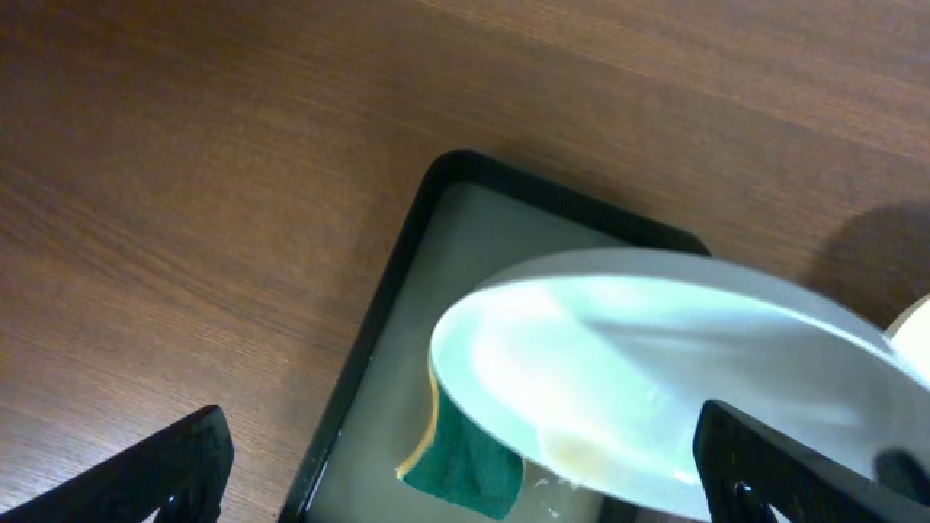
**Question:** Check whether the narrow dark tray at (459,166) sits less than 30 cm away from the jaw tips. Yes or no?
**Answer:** yes

